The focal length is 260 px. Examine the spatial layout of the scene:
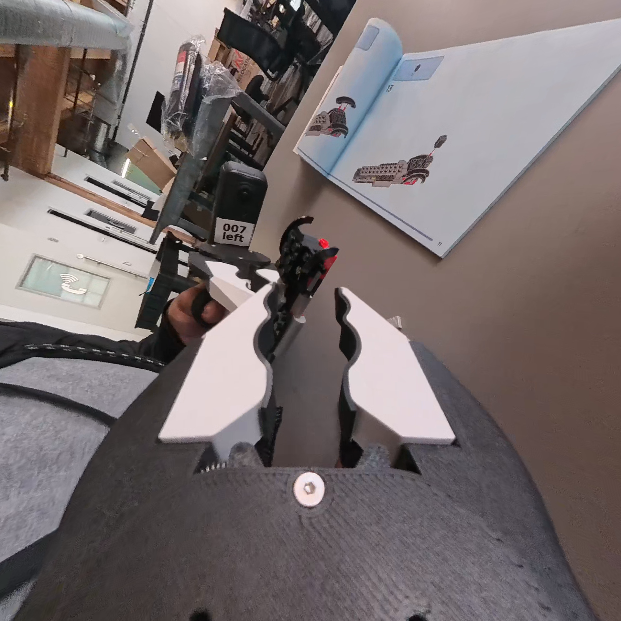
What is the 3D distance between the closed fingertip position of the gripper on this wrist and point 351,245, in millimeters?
96

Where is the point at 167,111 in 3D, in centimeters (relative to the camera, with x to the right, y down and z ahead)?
(-74.0, -102.5, 134.4)

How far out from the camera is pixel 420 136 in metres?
0.200

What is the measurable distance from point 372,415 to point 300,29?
3.656 m

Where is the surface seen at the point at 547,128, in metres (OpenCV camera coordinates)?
(0.119, -0.091, 0.131)

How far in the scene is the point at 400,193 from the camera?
0.198 meters

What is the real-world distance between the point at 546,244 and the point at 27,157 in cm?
701.0

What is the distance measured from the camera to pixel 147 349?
0.340 meters

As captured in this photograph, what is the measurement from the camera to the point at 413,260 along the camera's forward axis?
0.172m

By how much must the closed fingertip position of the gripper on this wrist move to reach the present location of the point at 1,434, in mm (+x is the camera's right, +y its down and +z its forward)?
(-220, 103, 34)

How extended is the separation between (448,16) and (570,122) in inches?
7.16

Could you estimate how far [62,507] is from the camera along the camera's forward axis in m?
0.167

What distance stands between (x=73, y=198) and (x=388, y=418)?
6.767m

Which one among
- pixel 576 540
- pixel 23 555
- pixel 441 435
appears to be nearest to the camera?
pixel 441 435

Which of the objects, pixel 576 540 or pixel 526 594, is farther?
pixel 576 540

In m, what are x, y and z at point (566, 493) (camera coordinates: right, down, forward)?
(0.090, 0.065, 0.092)

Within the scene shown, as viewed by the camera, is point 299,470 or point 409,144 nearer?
point 299,470

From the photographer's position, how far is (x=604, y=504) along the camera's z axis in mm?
85

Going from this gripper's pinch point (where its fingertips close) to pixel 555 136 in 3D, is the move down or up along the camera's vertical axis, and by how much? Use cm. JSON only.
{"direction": "up", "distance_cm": 7.1}

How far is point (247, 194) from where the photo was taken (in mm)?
255

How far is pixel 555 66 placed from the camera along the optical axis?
137 millimetres

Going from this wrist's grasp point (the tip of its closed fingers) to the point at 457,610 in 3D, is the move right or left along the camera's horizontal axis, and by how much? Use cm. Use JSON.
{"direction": "right", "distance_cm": 2.3}

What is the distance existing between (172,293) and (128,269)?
3257mm

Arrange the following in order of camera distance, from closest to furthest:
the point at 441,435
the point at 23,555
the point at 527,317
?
1. the point at 441,435
2. the point at 527,317
3. the point at 23,555

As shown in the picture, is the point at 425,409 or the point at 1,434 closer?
the point at 425,409

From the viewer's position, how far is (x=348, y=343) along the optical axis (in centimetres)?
10.5

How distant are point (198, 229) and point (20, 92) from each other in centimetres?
475.5
